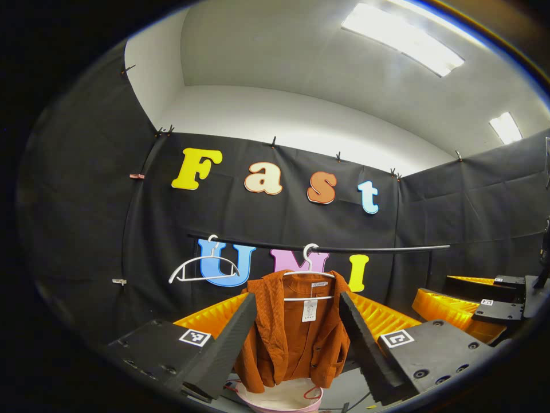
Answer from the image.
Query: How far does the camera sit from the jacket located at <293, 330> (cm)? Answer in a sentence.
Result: Seen from the camera, the jacket located at <293, 330> lies at a depth of 46.5 cm.
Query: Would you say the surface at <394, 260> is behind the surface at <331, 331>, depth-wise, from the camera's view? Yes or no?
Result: yes
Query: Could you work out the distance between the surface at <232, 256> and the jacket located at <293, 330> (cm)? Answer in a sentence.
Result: The distance of the surface at <232, 256> from the jacket located at <293, 330> is about 57.1 cm.
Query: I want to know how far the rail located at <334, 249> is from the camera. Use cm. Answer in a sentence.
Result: The depth of the rail located at <334, 249> is 47.2 cm.
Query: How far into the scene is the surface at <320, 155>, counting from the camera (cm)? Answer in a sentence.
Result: From where the picture was taken, the surface at <320, 155> is about 122.5 cm away.
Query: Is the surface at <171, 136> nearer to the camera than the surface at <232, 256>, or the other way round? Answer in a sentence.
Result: When the surface at <232, 256> and the surface at <171, 136> are compared by distance to the camera, the closer is the surface at <232, 256>.
